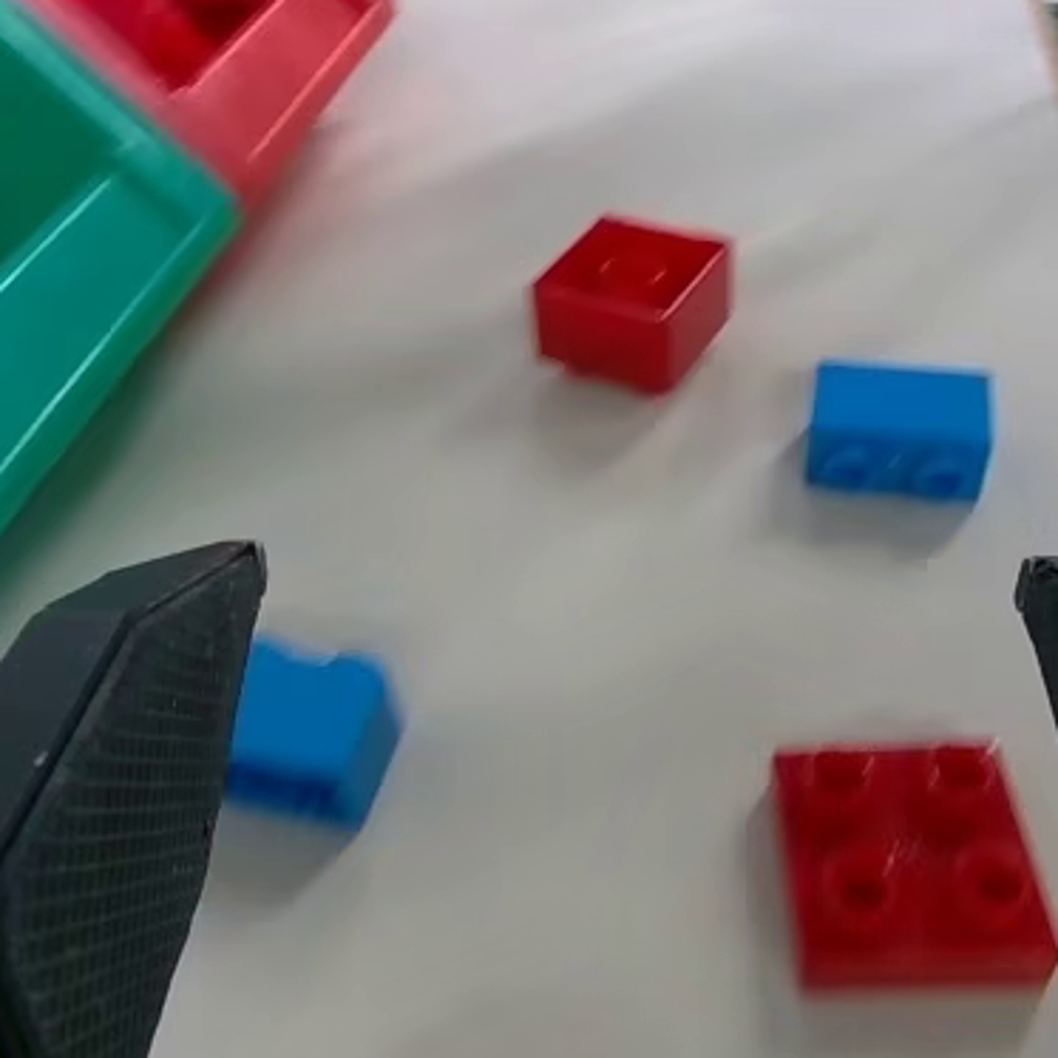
open gripper how much for the red block near (914, 889) in cm? 3.1 cm
open gripper how much for the blue block near (894, 429) in cm? 3.2 cm
which is nearer, the red block near (914, 889) or the blue block near (894, 429) the red block
